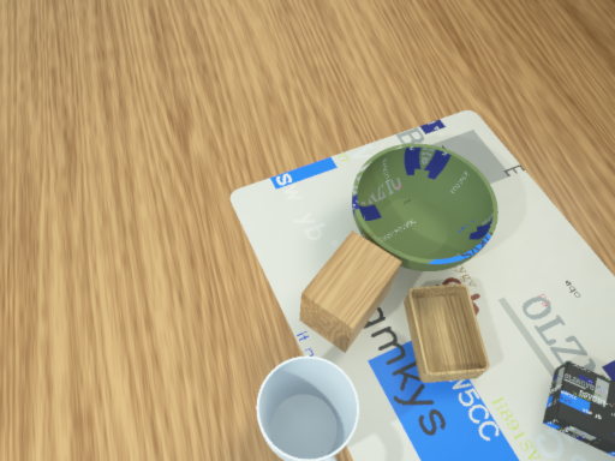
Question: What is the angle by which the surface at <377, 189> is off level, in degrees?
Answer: 47

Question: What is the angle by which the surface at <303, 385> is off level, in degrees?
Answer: 83

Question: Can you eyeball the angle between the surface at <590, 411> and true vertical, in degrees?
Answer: 90

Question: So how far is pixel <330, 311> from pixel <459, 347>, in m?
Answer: 0.134

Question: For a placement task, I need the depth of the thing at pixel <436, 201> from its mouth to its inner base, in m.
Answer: 0.047

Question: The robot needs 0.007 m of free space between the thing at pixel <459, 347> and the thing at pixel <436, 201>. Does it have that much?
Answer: yes

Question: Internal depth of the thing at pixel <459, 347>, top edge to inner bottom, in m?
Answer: 0.021

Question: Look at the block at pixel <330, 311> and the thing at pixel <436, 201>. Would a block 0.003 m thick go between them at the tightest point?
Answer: yes

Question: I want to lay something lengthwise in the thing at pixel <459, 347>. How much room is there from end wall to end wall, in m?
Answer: 0.076

